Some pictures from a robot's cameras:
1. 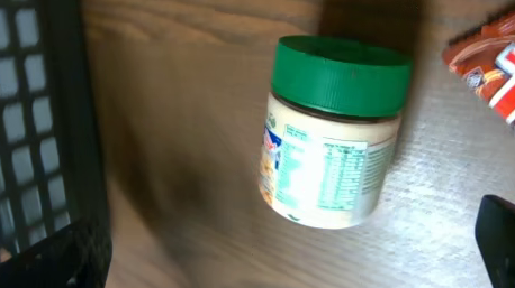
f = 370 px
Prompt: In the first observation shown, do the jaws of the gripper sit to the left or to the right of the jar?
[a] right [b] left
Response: b

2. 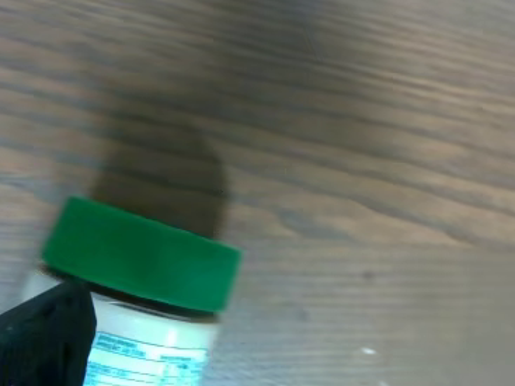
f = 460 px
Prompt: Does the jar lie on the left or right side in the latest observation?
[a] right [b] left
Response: b

